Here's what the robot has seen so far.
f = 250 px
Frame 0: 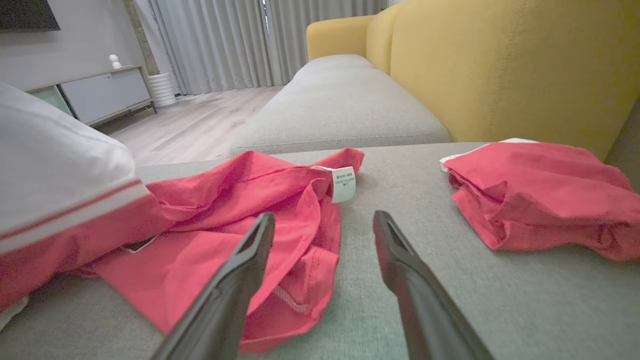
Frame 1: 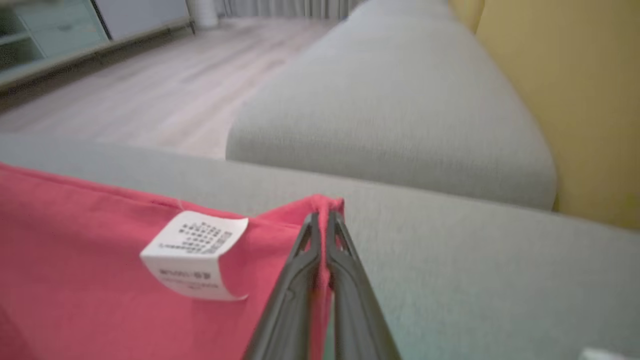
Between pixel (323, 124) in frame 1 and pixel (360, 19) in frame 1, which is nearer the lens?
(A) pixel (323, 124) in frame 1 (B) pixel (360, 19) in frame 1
A
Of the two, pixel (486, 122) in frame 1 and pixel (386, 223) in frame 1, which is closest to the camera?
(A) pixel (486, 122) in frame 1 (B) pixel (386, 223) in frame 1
B
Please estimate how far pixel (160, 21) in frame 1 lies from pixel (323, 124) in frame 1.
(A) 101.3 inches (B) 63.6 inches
A
